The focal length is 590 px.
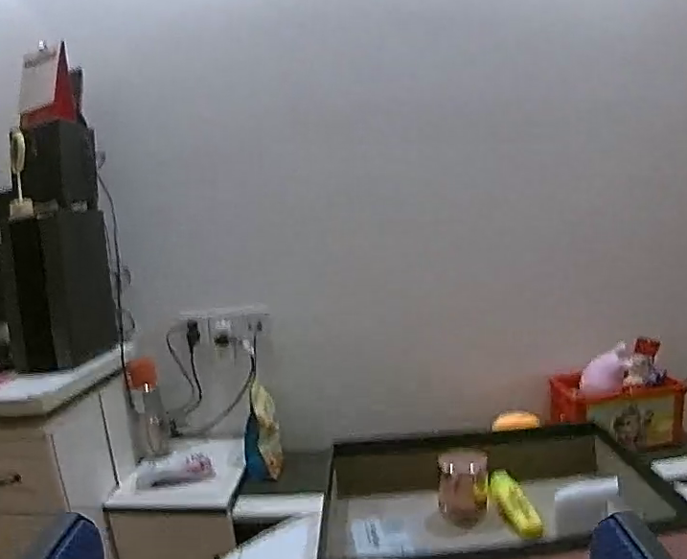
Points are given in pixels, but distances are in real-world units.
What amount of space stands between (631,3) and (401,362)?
122.9cm

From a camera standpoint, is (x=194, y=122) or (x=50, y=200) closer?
(x=50, y=200)

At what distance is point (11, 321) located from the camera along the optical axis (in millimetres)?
1180

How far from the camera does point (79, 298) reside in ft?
4.21

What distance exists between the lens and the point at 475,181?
1.47 m

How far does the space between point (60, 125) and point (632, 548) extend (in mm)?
1402

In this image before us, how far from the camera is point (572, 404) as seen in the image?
4.256ft

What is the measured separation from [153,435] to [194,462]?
0.583 feet

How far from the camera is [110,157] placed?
1494 millimetres

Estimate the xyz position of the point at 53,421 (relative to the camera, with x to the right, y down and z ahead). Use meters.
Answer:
(-0.565, 0.263, 1.024)

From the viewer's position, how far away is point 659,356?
148.2cm

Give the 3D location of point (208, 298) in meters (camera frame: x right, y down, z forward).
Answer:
(-0.351, 0.046, 1.511)

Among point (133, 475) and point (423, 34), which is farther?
point (423, 34)

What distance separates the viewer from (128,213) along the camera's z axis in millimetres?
1502

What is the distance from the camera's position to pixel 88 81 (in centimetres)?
148.3

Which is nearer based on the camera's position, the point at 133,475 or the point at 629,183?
the point at 133,475

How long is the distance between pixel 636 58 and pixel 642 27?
0.10 meters

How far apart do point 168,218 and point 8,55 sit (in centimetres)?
76.5

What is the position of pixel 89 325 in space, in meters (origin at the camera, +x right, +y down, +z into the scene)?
(-0.605, 0.099, 1.315)

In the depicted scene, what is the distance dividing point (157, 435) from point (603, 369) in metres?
1.13

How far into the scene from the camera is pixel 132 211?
1.50 m
